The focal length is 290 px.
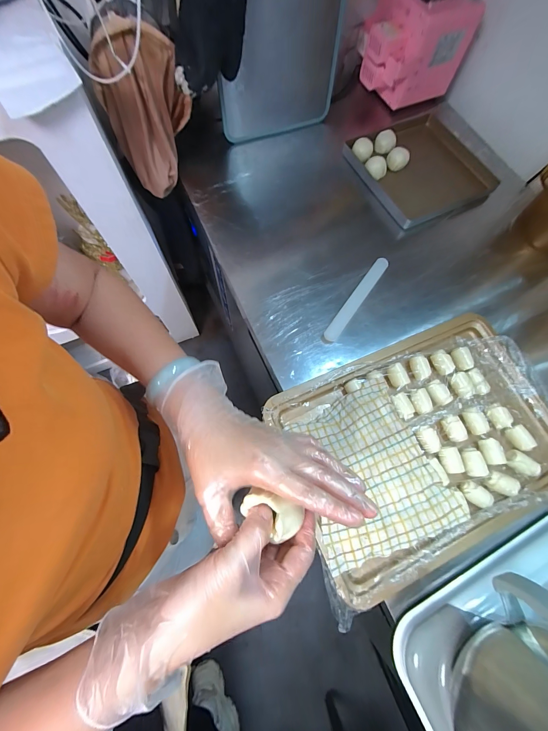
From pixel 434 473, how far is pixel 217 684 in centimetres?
121.6

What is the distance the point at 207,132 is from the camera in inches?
32.16

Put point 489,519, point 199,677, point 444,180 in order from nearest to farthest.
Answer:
point 489,519 < point 444,180 < point 199,677

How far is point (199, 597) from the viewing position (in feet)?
0.595

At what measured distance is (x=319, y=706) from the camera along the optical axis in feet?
3.487

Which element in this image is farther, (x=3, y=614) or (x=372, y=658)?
(x=372, y=658)

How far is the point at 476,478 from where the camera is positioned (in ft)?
1.591

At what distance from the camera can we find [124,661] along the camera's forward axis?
0.572 feet

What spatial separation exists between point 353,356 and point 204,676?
1280 millimetres

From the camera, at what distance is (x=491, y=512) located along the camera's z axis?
1.551 ft

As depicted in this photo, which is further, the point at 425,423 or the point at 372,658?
the point at 372,658

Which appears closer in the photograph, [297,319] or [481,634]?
[481,634]

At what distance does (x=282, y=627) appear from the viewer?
1.198m

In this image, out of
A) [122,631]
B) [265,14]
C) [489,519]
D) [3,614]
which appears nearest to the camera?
[3,614]

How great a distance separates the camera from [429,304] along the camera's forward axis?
0.635 metres

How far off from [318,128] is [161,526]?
3.145 ft

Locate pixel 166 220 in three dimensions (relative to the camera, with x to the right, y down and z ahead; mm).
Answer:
(-380, -513, 1040)

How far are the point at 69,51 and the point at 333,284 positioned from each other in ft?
2.090

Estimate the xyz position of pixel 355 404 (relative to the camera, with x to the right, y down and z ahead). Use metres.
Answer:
(0.142, 0.069, 0.515)

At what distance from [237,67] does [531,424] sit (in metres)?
0.874

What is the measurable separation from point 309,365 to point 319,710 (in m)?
1.326

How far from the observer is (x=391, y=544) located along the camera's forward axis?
0.443 meters

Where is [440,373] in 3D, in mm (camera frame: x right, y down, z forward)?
(305, 14, 539)
